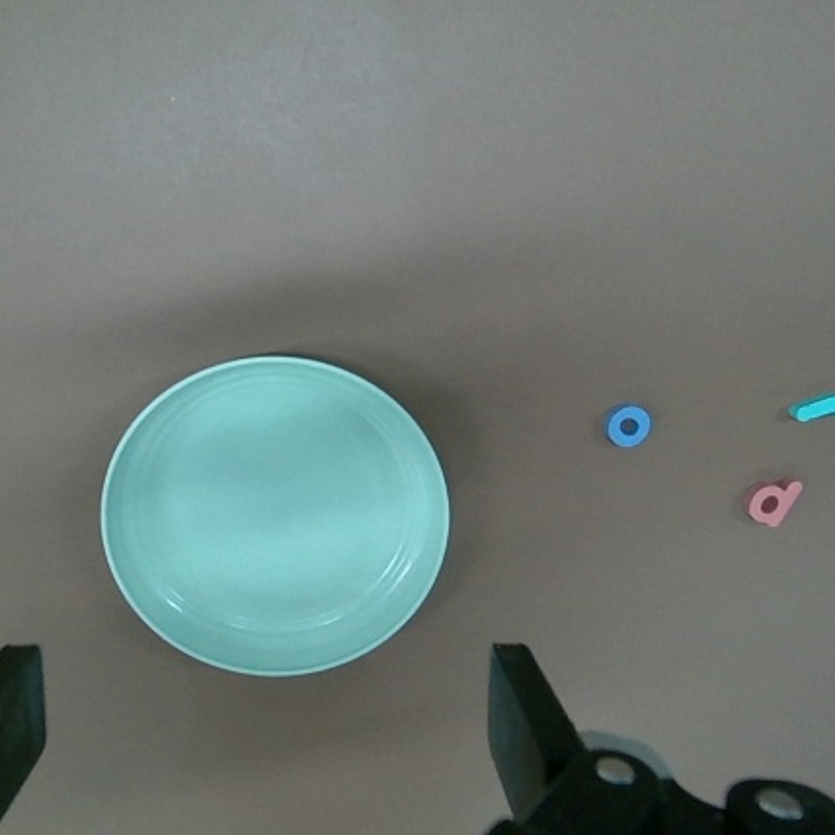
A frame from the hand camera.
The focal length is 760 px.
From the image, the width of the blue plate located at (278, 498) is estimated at 19.7 cm.
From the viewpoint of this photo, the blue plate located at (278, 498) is 44.8 cm away.
